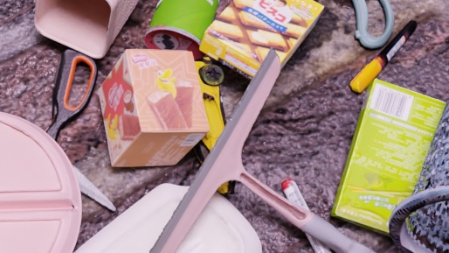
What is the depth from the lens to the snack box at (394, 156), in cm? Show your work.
Edges: (409, 89), (363, 226)
True size across the view ≈ 15.4 cm
Size in the image = √((409 − 363)² + (226 − 89)²) = 145 px
Focal length ≈ 800 px
Depth = focal length × true size ÷ size in the image = 800 × 15.4 ÷ 145 = 85.0 cm
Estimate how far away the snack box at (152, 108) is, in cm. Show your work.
Edges: (152, 49), (152, 166)
True size across the view ≈ 12.3 cm
Size in the image = 166 − 49 = 117 px
Depth = focal length × true size ÷ size in the image = 800 × 12.3 ÷ 117 = 84.1 cm
